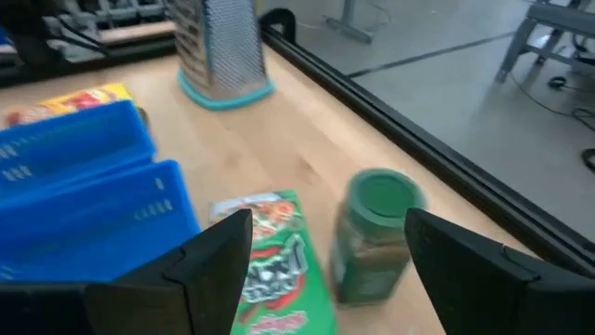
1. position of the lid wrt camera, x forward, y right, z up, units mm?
(168, 47, -14)
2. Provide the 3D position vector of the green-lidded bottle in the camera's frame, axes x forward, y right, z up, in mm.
(171, 41, -47)
